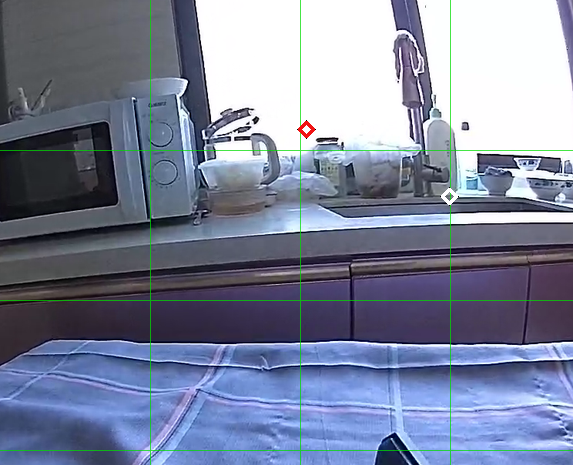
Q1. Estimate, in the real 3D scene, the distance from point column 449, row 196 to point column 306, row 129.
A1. About 17.5 in.

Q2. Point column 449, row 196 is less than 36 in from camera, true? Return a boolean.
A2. False

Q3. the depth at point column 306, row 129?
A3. It's roughly 53.9 in from the lens.

